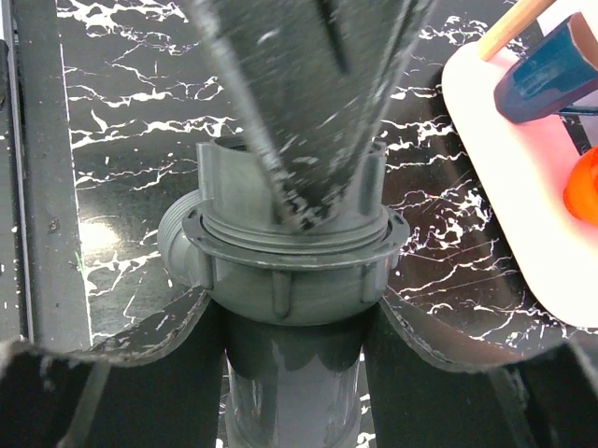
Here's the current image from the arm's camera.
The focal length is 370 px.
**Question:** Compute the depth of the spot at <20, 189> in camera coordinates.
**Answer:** Around 29.7 cm.

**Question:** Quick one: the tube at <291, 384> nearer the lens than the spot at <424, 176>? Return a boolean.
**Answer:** True

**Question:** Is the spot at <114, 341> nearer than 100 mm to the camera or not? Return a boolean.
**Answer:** True

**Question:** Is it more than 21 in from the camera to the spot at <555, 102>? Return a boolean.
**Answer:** False

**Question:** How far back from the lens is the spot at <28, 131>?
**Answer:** Around 31.1 cm.

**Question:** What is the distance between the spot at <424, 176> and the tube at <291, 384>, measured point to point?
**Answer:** Around 37.3 cm.

